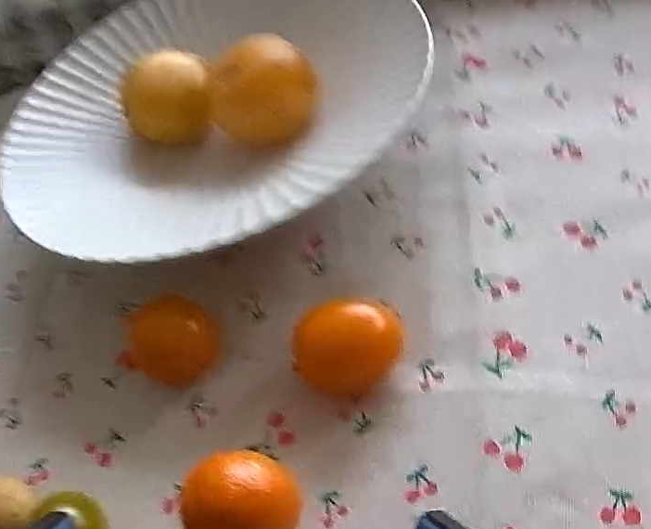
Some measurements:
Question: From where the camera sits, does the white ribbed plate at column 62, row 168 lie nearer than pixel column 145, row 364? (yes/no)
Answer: No

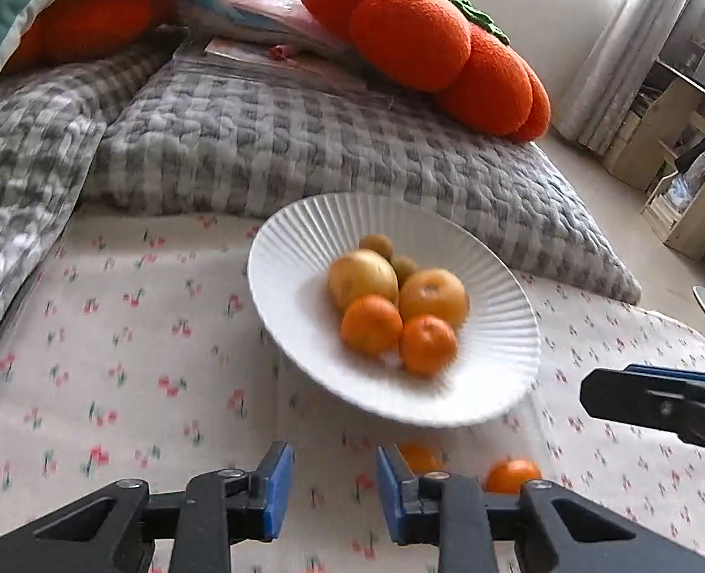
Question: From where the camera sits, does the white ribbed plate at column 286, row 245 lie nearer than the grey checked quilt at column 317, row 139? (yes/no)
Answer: Yes

